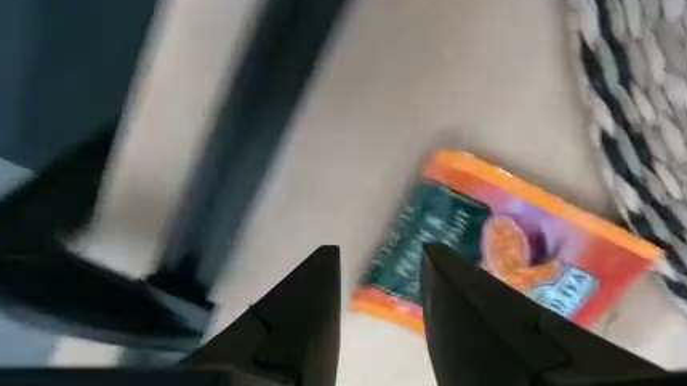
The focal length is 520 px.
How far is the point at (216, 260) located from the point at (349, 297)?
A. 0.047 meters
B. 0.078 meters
A. 0.047 meters
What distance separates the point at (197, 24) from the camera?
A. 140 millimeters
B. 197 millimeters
A. 140 millimeters
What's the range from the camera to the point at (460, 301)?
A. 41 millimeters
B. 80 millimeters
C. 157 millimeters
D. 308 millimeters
B. 80 millimeters
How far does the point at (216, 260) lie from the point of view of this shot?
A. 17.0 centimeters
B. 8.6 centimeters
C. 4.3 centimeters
A. 17.0 centimeters
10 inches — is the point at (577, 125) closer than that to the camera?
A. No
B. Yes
B. Yes
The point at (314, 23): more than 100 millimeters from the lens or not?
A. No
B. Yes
B. Yes
